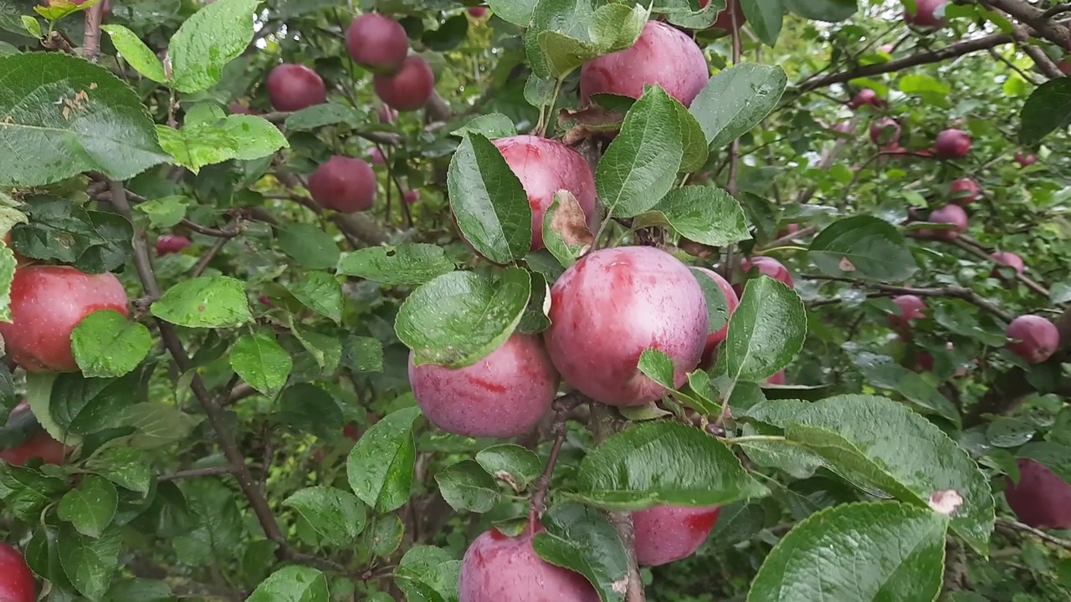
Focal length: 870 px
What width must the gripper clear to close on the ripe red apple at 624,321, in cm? 7.4
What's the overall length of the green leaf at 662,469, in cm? 7.7
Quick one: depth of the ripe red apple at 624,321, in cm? 39.5
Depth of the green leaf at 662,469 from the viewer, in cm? 36.2
